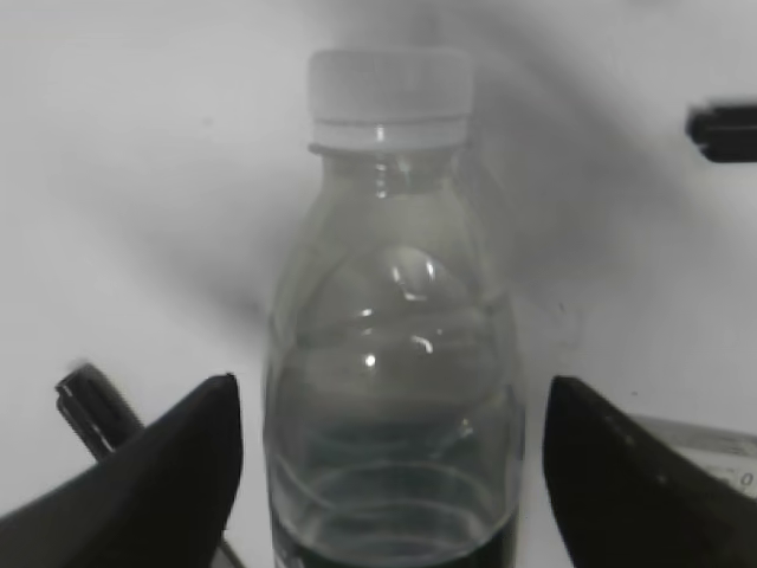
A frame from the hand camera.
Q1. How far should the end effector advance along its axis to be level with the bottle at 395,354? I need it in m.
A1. 0.035

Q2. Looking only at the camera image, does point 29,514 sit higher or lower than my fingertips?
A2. lower

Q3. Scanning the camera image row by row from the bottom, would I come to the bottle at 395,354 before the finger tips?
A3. no

